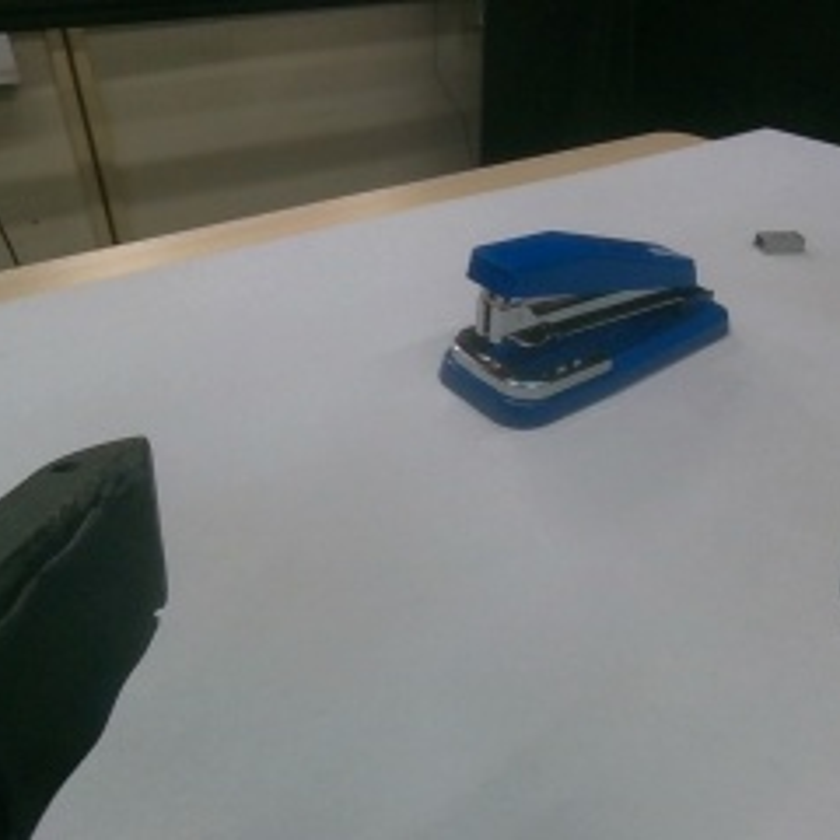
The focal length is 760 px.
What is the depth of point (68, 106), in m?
1.293
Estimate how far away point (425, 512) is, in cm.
25.0
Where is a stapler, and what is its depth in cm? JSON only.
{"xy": [582, 320], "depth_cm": 30.5}
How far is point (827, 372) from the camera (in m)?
0.321
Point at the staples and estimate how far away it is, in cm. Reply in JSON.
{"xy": [782, 243], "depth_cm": 42.2}
